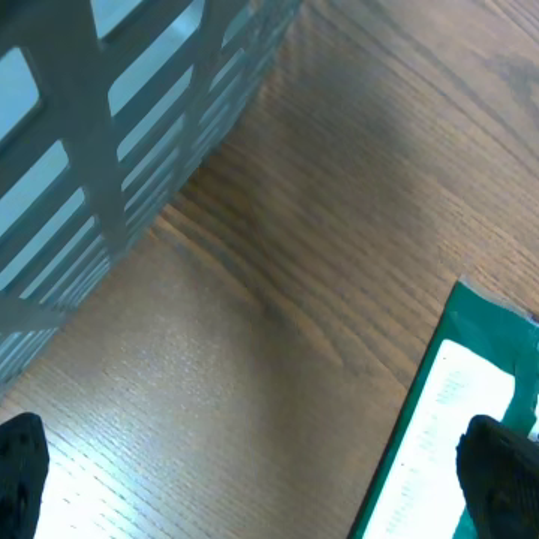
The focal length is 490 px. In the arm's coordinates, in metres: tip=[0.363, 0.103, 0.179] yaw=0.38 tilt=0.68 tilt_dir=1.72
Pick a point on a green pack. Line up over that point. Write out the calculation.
Green pack: at (503, 372)
Spot straight below the gripper: (184, 395)
Offset right in the image: about 0.198 m
Offset up in the image: about 0.016 m
Image right, in the arm's axes = (cos(yaw), sin(yaw)) = (cos(0.38), sin(0.38)) = (0.929, 0.371)
Image up, in the arm's axes = (-sin(yaw), cos(yaw)) = (-0.371, 0.929)
Move = offset right * image right + offset up * image up = 0.198 * (0.929, 0.371) + 0.016 * (-0.371, 0.929) = (0.178, 0.088) m
Target = tip + move = (0.363, 0.103) + (0.178, 0.088) = (0.541, 0.191) m
Length of the move = sqrt(0.178^2 + 0.088^2) = 0.199 m
Already lined up (within 0.02 m)? 0.199 >= 0.02, so no
